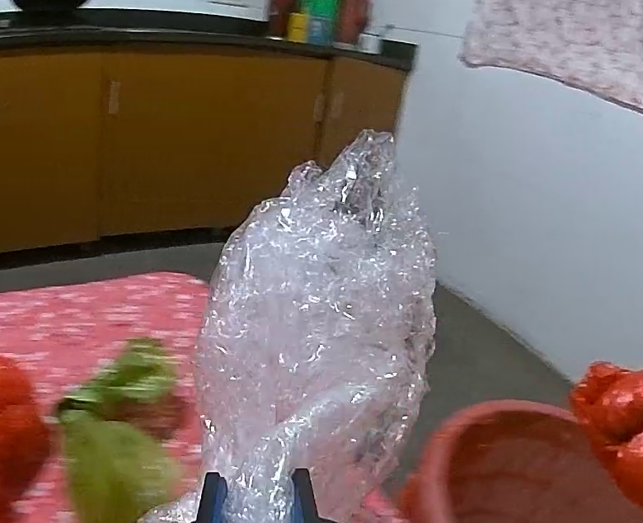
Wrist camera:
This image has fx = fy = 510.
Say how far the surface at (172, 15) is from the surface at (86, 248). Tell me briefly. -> approx 1.06 m
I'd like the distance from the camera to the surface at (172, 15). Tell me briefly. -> Looks like 1.92 m.
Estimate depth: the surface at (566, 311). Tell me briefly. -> Looks like 1.49 m.
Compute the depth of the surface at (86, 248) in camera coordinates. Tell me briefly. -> 1.65 m or so.
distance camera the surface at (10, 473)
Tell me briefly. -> About 0.24 m from the camera.
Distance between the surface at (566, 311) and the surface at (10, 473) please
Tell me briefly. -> Best guess: 1.58 m.
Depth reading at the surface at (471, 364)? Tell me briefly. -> Estimated at 1.46 m.
